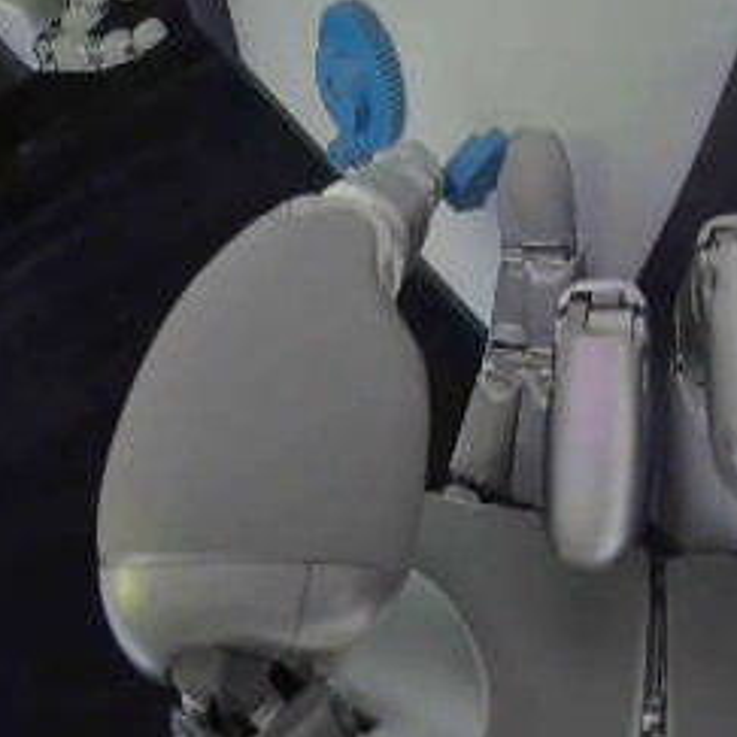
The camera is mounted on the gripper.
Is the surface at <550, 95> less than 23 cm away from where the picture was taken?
yes
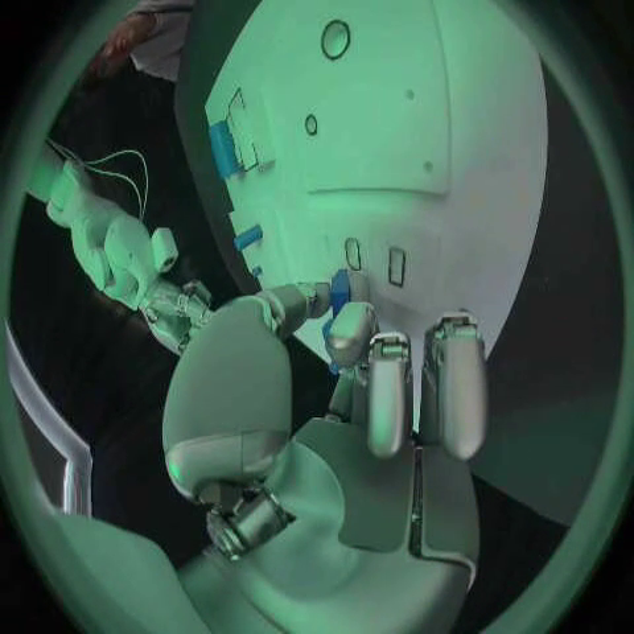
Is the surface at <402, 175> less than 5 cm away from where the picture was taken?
no
